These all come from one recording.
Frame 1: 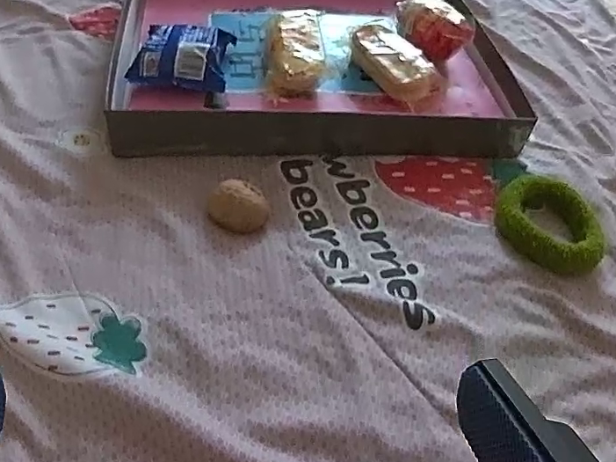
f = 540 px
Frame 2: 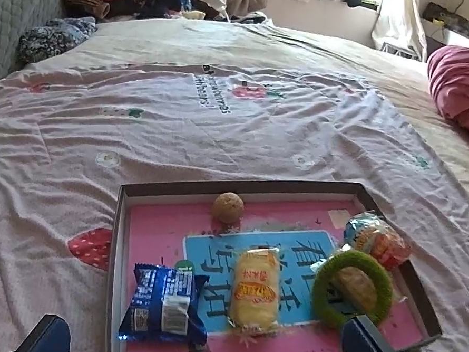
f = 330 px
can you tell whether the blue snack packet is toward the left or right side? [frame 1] left
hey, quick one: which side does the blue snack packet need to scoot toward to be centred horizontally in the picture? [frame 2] right
